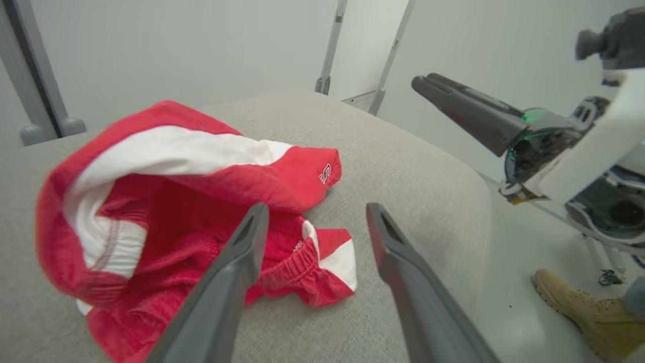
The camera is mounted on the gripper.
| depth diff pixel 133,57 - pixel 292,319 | 0.36 m |
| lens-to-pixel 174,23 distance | 0.57 m |
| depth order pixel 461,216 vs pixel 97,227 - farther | Pixel 461,216 |
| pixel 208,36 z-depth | 0.66 m |
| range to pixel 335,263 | 0.18 m |
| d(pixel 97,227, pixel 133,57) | 0.65 m |
